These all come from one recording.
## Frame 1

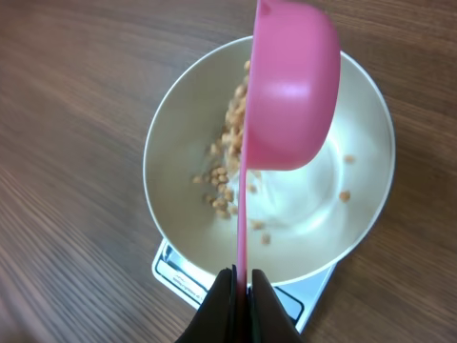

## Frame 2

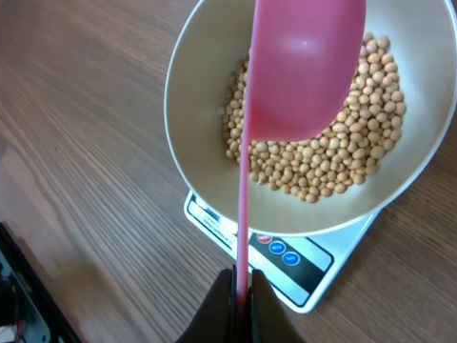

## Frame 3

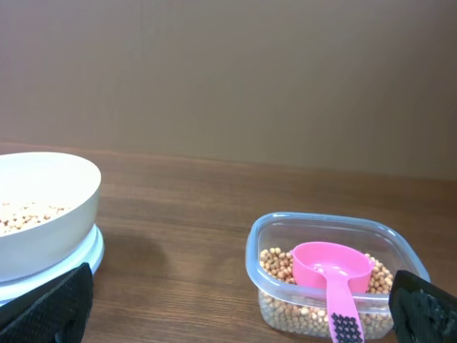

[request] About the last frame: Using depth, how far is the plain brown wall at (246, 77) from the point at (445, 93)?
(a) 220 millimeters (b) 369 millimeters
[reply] (b)
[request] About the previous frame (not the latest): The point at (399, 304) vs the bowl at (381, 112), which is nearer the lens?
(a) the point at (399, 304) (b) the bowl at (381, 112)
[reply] (b)
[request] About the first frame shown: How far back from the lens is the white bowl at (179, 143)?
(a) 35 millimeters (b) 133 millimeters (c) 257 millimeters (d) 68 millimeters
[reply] (c)
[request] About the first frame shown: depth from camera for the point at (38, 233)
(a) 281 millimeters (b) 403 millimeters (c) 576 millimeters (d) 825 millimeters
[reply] (b)
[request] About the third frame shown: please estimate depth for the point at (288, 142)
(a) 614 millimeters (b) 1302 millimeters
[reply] (a)
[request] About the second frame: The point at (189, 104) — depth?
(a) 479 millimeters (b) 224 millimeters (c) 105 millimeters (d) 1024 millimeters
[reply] (b)
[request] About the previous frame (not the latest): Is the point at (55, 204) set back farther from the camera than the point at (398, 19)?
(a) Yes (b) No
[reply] (a)
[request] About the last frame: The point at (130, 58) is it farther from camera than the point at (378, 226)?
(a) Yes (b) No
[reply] (a)
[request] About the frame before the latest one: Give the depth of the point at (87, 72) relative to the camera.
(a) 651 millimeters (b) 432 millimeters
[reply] (b)
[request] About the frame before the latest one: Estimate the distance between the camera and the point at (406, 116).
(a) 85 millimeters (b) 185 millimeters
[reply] (b)
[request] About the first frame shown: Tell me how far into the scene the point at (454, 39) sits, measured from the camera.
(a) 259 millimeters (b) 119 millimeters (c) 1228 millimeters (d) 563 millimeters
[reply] (a)
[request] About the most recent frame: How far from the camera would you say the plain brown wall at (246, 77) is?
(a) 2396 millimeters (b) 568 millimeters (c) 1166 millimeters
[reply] (b)
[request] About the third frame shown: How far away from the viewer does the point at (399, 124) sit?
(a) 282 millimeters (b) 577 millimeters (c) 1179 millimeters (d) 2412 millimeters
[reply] (b)
